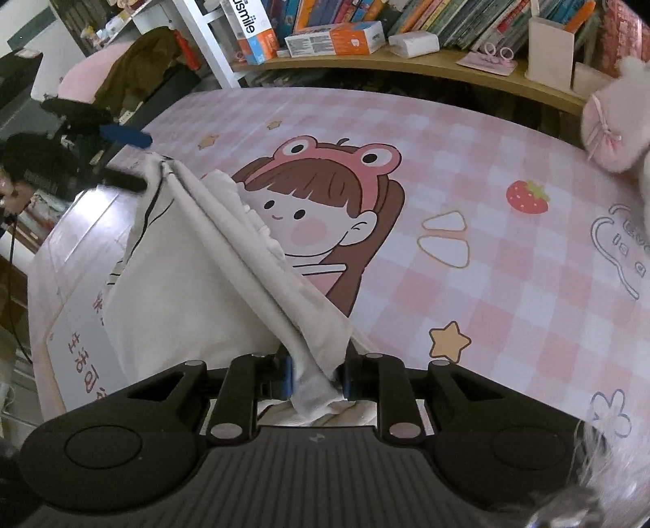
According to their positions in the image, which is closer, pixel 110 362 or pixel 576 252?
pixel 576 252

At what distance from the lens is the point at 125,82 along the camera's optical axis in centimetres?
49.9

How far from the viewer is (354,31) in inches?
12.10

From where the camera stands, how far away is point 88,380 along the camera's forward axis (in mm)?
224

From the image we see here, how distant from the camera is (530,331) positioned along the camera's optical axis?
147 mm

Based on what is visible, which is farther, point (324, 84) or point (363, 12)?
point (324, 84)

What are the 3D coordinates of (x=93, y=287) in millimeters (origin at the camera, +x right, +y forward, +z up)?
(-272, 298, -20)

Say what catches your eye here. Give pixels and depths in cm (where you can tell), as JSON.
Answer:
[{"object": "curved wooden shelf", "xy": [406, 67], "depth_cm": 30.0}, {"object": "cream-white garment", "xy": [211, 260]}, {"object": "pink plush toy", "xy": [613, 121]}, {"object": "white post", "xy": [207, 44], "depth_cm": 42.8}, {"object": "pink checked mat", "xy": [466, 195], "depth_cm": 21.2}]

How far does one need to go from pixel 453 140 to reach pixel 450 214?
9.7cm

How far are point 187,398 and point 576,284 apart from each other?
224 mm

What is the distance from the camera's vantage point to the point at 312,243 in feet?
0.76

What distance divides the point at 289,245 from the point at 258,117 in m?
0.25

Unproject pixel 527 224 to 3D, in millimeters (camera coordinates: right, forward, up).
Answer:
(155, 182, 34)

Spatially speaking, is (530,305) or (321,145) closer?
(530,305)

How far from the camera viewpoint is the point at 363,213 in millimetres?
232

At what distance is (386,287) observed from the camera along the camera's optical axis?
0.19 metres

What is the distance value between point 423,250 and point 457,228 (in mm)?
32

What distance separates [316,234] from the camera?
234mm
